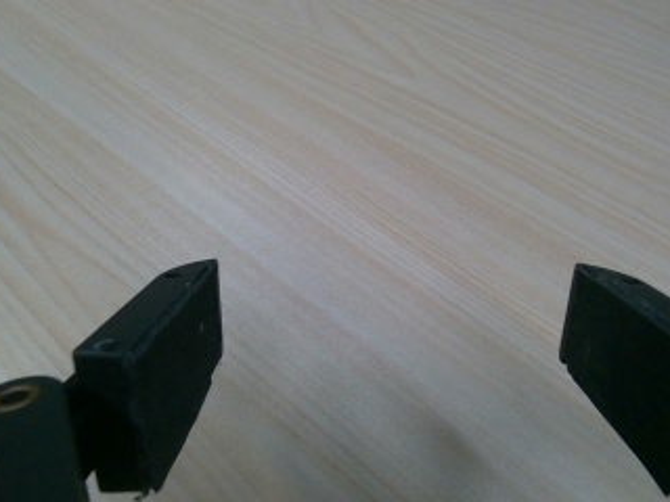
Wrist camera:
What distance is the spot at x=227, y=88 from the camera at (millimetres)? 200 mm
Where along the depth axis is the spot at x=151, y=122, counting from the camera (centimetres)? 18.2 cm
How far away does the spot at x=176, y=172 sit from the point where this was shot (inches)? 6.6 in
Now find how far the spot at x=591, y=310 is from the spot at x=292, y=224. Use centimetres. 10.0 cm
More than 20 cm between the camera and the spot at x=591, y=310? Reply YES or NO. NO
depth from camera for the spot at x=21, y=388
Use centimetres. 6.1 cm
